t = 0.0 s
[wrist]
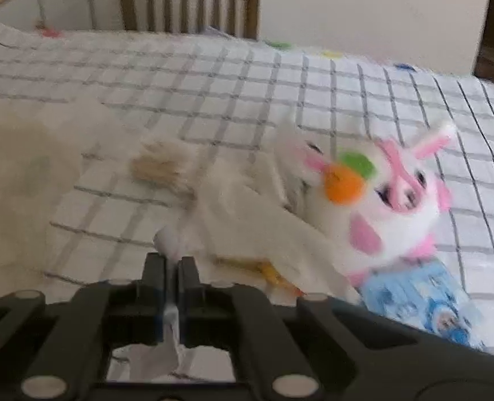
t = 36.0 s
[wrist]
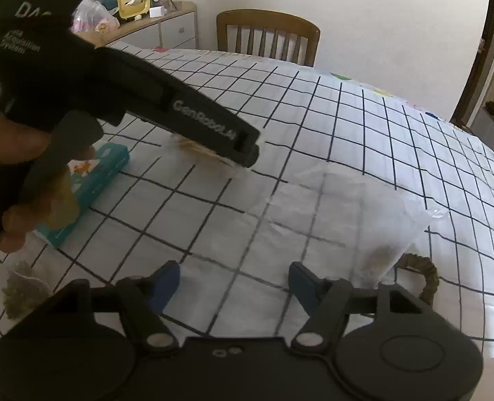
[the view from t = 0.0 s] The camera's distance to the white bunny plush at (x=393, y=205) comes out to 0.257 m.
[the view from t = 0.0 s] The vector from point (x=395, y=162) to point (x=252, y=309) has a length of 0.201 m.
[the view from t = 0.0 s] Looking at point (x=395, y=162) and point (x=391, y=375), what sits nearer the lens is point (x=391, y=375).
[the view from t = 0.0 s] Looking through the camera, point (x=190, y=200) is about 0.356 m away.
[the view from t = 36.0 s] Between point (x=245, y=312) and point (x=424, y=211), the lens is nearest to point (x=245, y=312).
